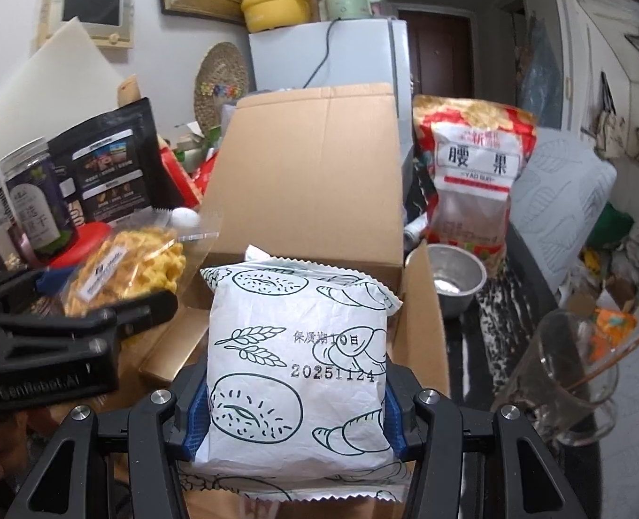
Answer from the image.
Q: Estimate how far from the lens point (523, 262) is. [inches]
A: 16
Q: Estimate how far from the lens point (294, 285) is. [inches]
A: 4
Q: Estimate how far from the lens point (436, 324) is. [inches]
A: 6
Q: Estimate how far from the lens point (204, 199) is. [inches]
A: 13
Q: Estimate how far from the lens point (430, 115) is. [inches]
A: 13
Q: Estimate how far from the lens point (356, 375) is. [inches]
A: 3
